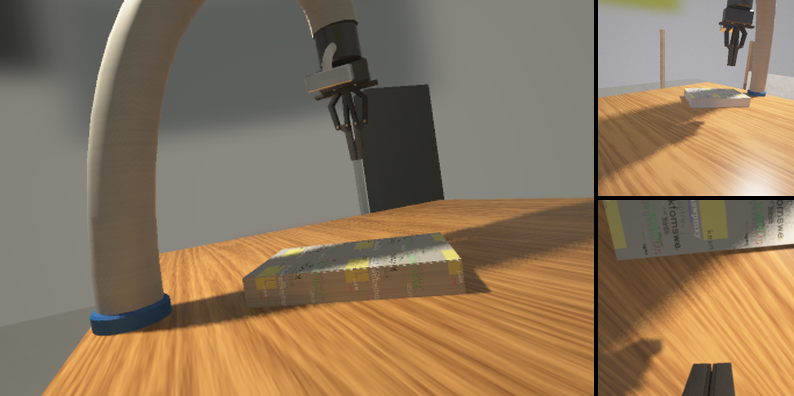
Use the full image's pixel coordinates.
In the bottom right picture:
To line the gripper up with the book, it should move 0.5 centimetres right and 10.7 centimetres up.
